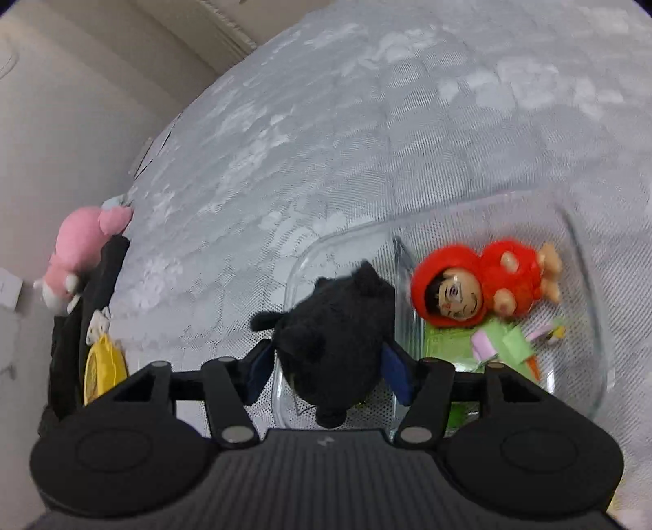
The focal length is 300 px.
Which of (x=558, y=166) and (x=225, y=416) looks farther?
(x=558, y=166)

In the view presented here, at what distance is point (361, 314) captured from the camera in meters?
0.149

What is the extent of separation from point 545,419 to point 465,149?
0.241m

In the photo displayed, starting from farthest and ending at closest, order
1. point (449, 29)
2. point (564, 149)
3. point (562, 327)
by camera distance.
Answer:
1. point (449, 29)
2. point (564, 149)
3. point (562, 327)

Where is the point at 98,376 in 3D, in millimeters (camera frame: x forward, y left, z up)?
(390, 391, -173)

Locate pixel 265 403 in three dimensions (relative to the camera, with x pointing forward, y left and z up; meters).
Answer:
(0.249, 0.054, -0.113)

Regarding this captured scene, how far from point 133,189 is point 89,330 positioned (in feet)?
2.372

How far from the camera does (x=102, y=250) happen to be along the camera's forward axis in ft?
2.316

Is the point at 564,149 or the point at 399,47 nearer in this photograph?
the point at 564,149

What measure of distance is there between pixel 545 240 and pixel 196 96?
198.7cm

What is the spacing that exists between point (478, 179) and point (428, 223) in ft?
0.187

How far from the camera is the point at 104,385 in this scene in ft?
1.251

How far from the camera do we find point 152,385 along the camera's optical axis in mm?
75

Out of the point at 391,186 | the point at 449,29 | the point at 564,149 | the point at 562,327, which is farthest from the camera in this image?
the point at 449,29

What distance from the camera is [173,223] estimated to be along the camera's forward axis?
1.803ft

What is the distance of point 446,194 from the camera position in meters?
0.227

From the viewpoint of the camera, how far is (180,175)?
0.666m

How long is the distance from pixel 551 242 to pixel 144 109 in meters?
1.781

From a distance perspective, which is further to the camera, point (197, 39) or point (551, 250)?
point (197, 39)

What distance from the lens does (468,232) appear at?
204 mm

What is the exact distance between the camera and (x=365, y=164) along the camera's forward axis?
0.296 m

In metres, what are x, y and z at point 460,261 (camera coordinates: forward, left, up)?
(0.155, -0.073, 0.008)

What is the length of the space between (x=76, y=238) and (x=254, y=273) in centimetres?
86.0
